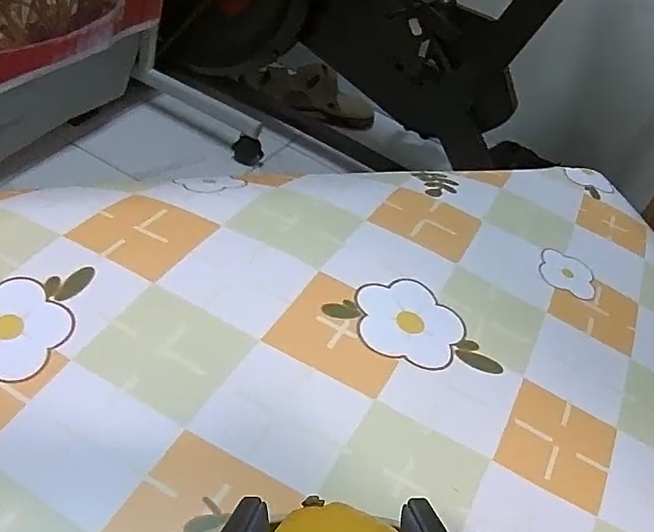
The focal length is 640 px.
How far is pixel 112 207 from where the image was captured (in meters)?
0.309

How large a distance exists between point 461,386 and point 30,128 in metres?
0.933

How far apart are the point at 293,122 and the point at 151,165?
30.9cm

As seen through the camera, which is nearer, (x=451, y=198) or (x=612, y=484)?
(x=612, y=484)

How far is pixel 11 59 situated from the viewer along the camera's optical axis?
84.2 centimetres

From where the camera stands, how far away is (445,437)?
256 millimetres

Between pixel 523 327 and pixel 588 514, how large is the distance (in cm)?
10.5

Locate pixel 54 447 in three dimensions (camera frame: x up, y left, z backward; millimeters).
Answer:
(-62, 98, -210)

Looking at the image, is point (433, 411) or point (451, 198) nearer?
point (433, 411)

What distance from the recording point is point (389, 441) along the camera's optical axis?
9.76 inches

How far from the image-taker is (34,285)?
0.856 ft

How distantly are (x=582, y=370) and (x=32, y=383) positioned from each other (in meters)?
0.256

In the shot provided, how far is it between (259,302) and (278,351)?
2.8cm

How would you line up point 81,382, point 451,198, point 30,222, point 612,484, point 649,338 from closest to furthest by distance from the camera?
point 81,382 → point 612,484 → point 30,222 → point 649,338 → point 451,198

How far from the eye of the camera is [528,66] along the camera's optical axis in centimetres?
121.2

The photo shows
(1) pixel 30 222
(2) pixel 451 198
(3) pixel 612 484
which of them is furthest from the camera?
(2) pixel 451 198

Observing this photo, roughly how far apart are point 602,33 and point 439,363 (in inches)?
42.12

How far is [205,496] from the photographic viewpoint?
21.2 centimetres

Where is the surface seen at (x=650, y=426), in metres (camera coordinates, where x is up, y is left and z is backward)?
(-0.076, -0.164, -0.289)

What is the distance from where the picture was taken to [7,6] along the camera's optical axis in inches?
30.67

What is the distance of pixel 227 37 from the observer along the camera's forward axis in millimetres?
1170

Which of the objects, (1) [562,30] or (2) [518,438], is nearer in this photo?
(2) [518,438]

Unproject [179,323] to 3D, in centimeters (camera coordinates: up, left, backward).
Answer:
(-2.3, 6.2, -26.6)
